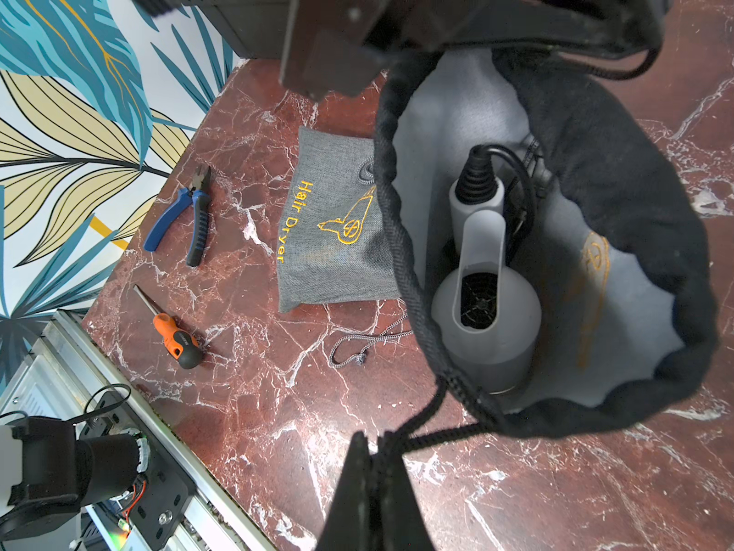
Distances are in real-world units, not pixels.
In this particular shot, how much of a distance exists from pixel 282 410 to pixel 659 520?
0.333 metres

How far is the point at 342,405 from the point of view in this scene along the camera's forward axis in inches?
12.86

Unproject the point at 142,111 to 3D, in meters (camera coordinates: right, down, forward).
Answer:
(-0.380, -0.259, 0.527)

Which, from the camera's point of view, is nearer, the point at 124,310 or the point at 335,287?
the point at 335,287

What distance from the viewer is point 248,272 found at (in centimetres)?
41.7

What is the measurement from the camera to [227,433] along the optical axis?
0.365m

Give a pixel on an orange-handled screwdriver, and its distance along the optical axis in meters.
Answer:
[175, 334], 0.396 meters

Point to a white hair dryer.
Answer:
(486, 295)

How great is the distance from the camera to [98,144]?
1.628 ft

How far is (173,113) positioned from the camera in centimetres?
56.6

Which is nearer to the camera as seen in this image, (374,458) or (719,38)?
(374,458)

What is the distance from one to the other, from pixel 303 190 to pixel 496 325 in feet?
0.787

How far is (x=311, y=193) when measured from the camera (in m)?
0.331

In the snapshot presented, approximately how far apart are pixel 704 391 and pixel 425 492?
0.232m

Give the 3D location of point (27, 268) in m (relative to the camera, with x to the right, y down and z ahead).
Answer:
(-0.525, -0.009, 0.485)

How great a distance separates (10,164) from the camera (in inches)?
16.88

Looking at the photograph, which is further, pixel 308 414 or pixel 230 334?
pixel 230 334

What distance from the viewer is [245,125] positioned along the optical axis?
0.503 m

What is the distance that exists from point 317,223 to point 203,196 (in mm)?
257

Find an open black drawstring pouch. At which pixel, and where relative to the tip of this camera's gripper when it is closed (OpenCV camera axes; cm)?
[616, 190], offset (9.1, -7.9, 1.8)
